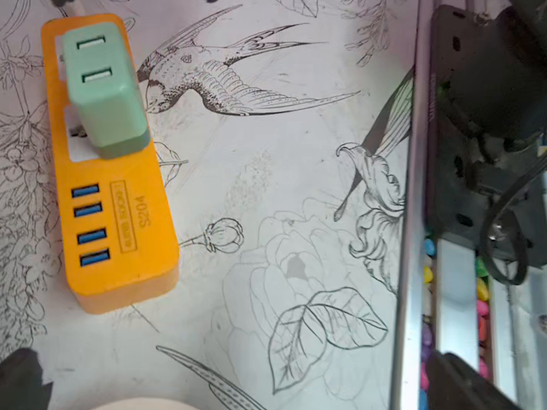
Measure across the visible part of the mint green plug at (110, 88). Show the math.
True size ≈ 2.8 cm
Edge pixels: (70, 102), (135, 80)
Size in pixels = sqrt((135 - 70)^2 + (102 - 80)^2) = 69 px
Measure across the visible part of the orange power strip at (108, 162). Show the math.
True size ≈ 4.8 cm
Edge pixels: (55, 168), (156, 158)
Size in pixels = sqrt((156 - 55)^2 + (168 - 158)^2) = 101 px
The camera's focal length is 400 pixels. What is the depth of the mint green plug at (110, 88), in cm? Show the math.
Depth = focal length * true size / size in pixels = 400 * 2.8 / 69 = 16.2 cm
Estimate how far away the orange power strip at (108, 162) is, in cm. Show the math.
Depth = focal length * true size / size in pixels = 400 * 4.8 / 101 = 19.0 cm
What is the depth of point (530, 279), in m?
0.23
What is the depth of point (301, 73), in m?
0.29
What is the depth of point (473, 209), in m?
0.24
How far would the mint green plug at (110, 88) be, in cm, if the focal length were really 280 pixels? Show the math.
Depth = focal length * true size / size in pixels = 280 * 2.8 / 69 = 11.4 cm
